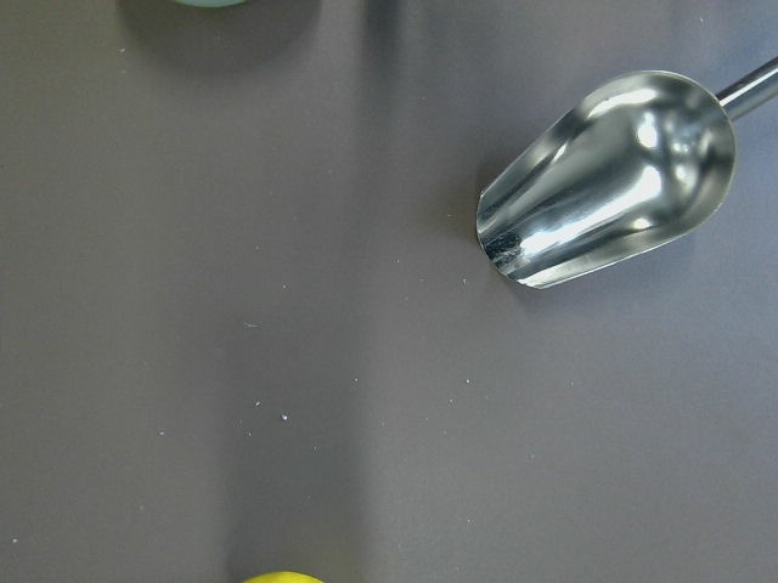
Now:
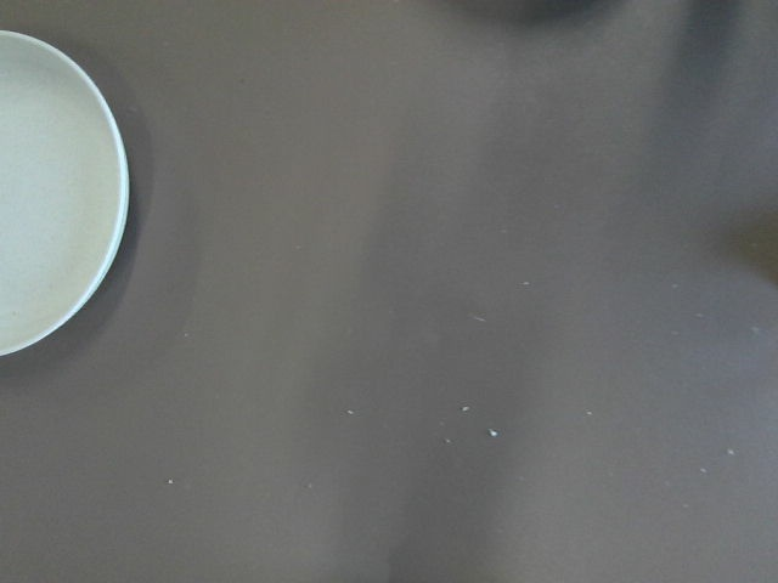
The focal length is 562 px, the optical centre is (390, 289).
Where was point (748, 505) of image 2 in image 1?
[491, 420]
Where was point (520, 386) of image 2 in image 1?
[298, 372]
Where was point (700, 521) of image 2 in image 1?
[459, 443]
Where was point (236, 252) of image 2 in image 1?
[28, 316]
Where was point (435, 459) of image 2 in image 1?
[243, 452]
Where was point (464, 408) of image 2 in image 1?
[257, 403]
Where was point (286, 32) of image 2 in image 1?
[31, 113]
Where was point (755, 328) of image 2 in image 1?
[464, 280]
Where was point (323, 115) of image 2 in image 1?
[81, 180]
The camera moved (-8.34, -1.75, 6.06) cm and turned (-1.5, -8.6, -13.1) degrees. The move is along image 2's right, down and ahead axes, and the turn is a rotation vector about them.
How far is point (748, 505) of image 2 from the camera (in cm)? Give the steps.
Same point in image 1: (491, 420)
Lens distortion: small
Without the rotation = (491, 420) rotated by (1.5, 8.6, 13.1) degrees = (547, 439)
Disparity in x = 547 - 748 = -201 px
Pixels from centre = 547 - 390 = 157 px
Depth = (focal length · move right - pixels from centre · move ahead) / disparity = (562 · (-8.34) - 157 · 6.06) / (-201) = (-4687.08 - 951.42) / (-201) = -5638.5 / (-201) = 28.1 cm
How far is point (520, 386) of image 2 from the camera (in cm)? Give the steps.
Same point in image 1: (298, 372)
Lens distortion: small
Without the rotation = (298, 372) rotated by (1.5, 8.6, 13.1) degrees = (368, 343)
Disparity in x = 368 - 520 = -152 px
Pixels from centre = 368 - 390 = -22 px
Depth = (focal length · move right - pixels from centre · move ahead) / disparity = (562 · (-8.34) - (-22) · 6.06) / (-152) = (-4687.08 - (-133.32)) / (-152) = -4553.76 / (-152) = 30.0 cm
